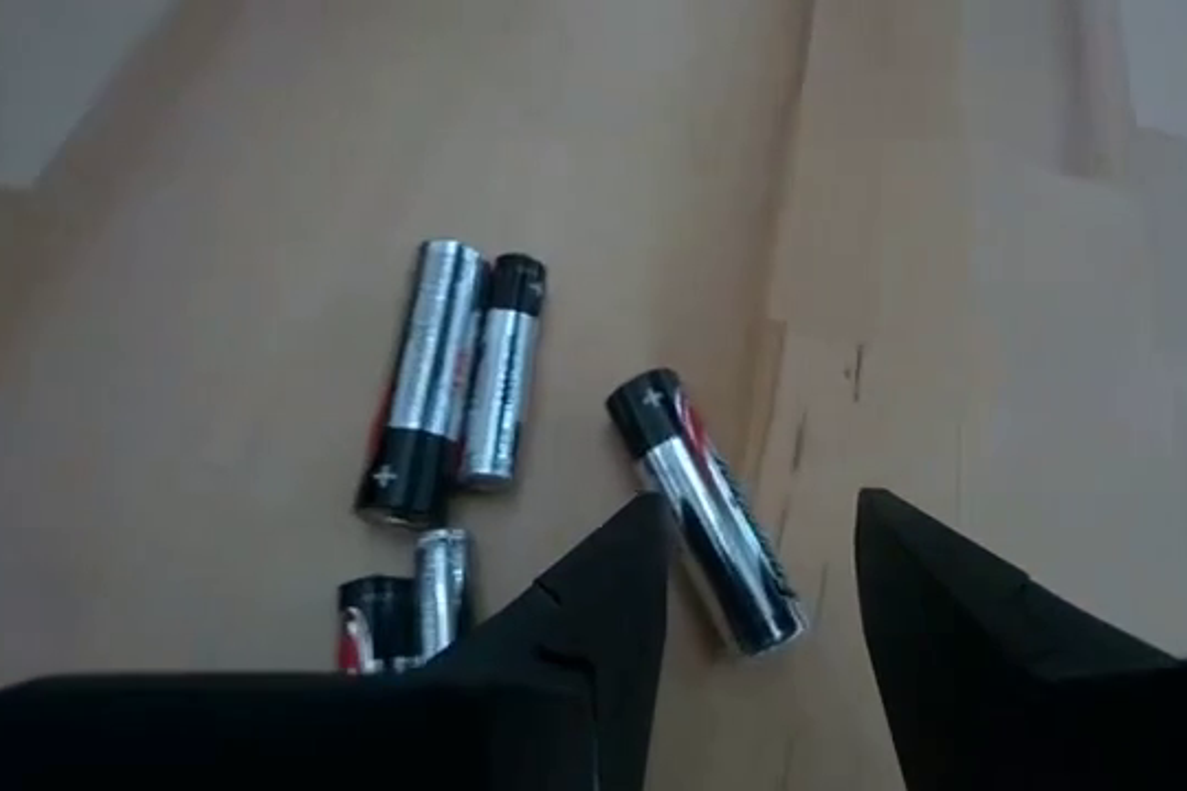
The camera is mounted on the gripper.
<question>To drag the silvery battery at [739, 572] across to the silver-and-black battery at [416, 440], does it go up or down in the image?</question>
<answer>Up.</answer>
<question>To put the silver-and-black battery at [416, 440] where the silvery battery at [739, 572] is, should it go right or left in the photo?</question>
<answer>Right.</answer>
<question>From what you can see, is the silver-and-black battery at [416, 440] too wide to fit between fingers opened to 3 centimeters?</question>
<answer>No.</answer>
